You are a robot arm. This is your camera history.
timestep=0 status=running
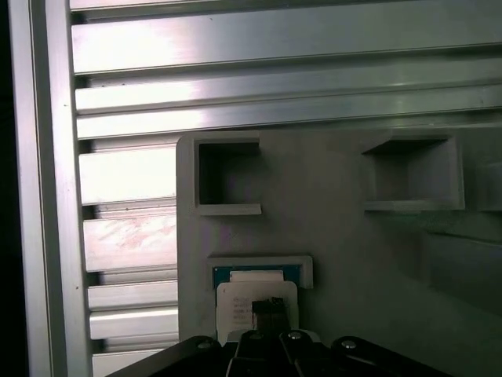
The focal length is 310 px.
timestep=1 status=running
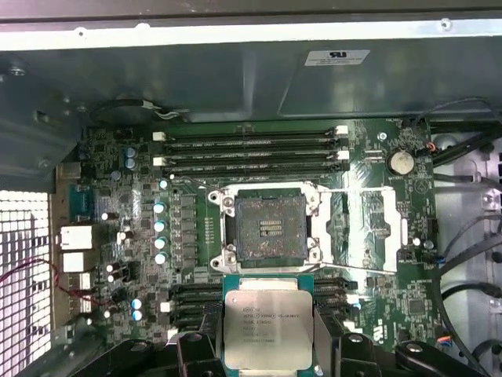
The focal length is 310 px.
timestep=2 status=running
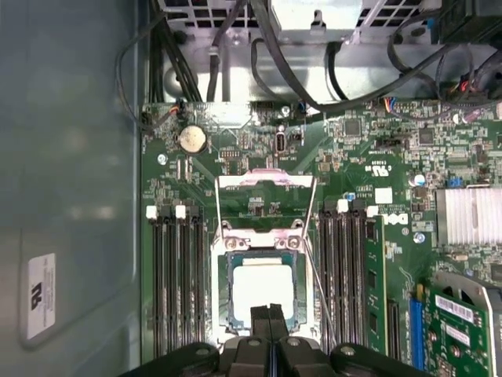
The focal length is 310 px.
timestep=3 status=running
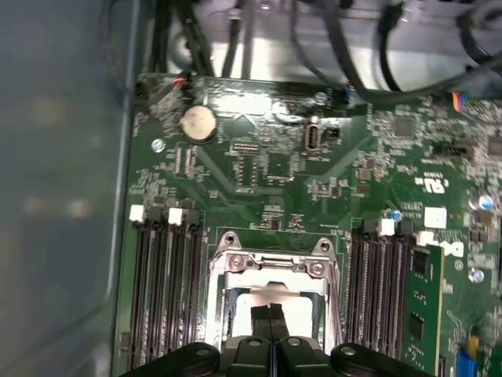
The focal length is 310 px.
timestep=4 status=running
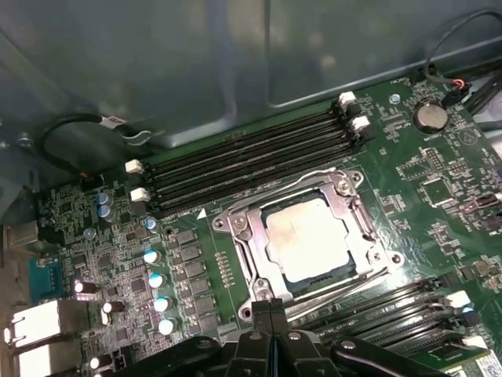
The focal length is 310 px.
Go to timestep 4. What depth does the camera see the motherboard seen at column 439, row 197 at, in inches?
8 in
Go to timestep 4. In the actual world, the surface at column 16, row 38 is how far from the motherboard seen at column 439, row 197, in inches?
9 in
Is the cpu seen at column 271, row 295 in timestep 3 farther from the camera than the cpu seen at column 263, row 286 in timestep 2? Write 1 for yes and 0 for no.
0
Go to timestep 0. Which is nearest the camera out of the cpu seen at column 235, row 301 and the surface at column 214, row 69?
the cpu seen at column 235, row 301
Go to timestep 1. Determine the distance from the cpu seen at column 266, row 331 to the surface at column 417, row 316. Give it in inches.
7 in
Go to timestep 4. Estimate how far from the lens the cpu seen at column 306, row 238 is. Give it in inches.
7 in
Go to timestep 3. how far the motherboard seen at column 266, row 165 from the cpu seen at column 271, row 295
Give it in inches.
3 in
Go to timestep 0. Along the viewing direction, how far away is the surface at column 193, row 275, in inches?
7 in
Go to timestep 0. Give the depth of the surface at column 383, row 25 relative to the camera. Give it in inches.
7 in
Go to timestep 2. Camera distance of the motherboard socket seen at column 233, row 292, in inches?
9 in
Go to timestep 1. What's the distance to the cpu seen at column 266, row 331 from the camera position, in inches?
6 in
